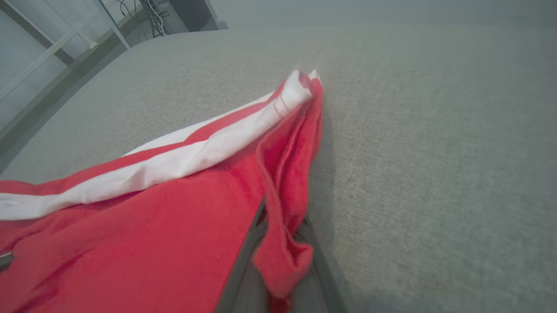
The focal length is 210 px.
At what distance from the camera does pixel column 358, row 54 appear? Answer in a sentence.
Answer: Along the camera's viewing axis, pixel column 358, row 54 is 18.8cm out.
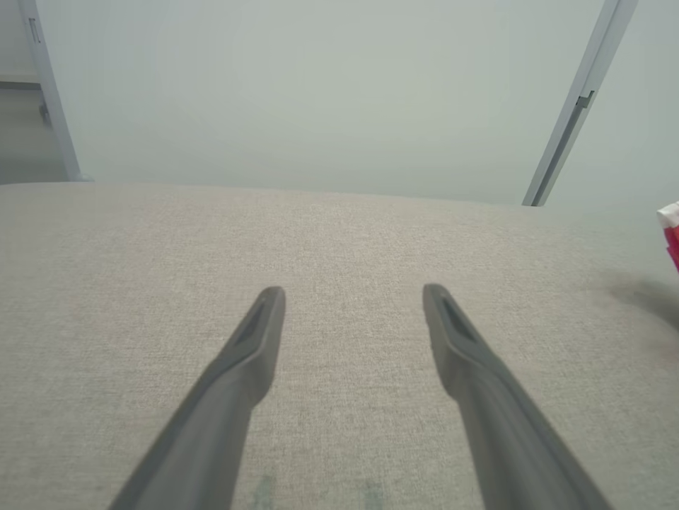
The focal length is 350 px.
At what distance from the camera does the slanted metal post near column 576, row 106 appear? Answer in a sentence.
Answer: Along the camera's viewing axis, the slanted metal post near column 576, row 106 is 69.9cm out.
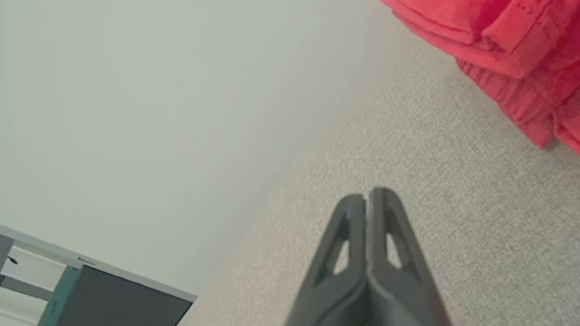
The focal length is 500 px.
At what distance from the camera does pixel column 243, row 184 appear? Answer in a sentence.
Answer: Along the camera's viewing axis, pixel column 243, row 184 is 93.7cm out.
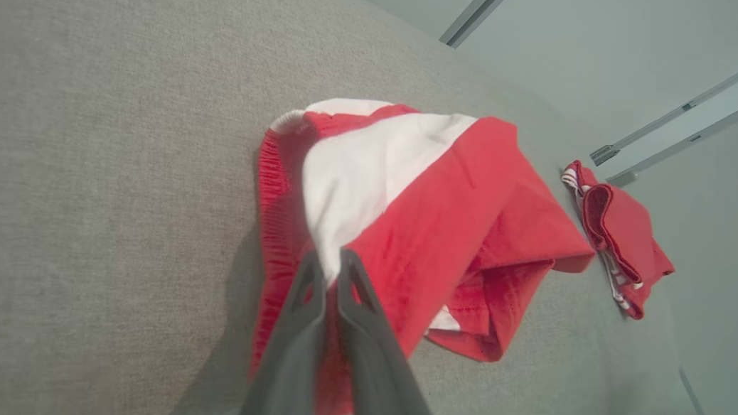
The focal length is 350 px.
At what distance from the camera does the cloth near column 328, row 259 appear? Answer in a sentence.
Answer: Along the camera's viewing axis, the cloth near column 328, row 259 is 9.6cm out.
